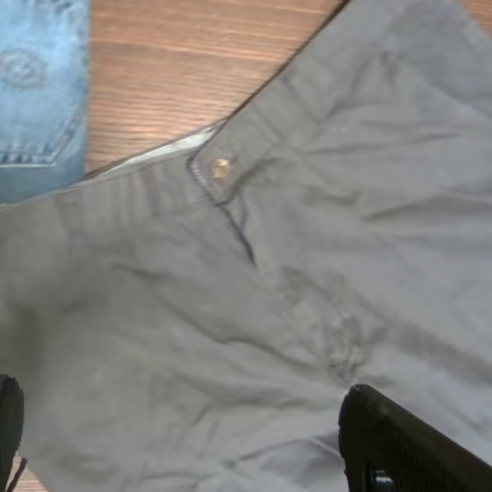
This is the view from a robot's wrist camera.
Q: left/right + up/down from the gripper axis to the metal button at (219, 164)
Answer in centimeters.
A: To center the metal button at (219, 164) on the tool axis, the gripper moves 2.7 centimeters right and 3.5 centimeters down.
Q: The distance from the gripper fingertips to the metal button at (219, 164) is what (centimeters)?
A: Straight-line range from the fingertips to the metal button at (219, 164): 28.0 centimeters.
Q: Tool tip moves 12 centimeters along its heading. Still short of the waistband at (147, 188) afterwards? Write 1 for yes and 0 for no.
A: 1
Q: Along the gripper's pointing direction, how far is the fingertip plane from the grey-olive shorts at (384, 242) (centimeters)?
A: Along the gripper's pointing direction, the grey-olive shorts at (384, 242) lies ahead of the fingertips by 27.6 centimeters.
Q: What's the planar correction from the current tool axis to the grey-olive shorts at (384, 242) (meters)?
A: To line the gripper up with the grey-olive shorts at (384, 242) in its own frame, it should move 0.168 meters right and 0.102 meters down.
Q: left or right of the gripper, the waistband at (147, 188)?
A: To bring the tool in line with the waistband at (147, 188), nudge it left.
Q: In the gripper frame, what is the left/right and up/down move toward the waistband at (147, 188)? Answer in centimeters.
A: In the gripper's frame, pointing the fingers straight at the waistband at (147, 188) calls for a shift of 2.8 centimeters left and 4.8 centimeters down.
